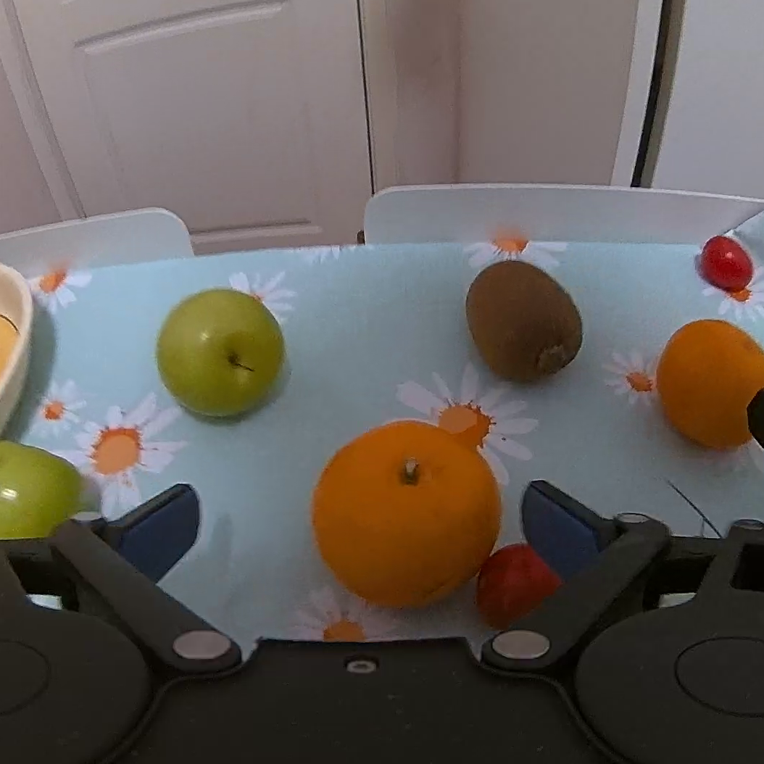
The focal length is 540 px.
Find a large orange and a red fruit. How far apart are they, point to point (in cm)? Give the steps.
Large orange: pixel (406, 514), depth ≈ 14.9 cm
Red fruit: pixel (515, 583), depth ≈ 15.1 cm
Gap in the image plane ≈ 4.2 cm
Depth gap = 15.1 - 14.9 = 0.2 cm
Total distance = sqrt(gap in the image plane^2 + depth gap^2) = sqrt(4.2^2 + 0.2^2) = 4.2 cm
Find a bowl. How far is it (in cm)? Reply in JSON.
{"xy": [7, 372], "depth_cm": 21.3}
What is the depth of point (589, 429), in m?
0.22
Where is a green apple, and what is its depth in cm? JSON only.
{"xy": [18, 499], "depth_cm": 15.9}
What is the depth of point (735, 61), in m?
0.26
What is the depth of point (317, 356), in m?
0.25
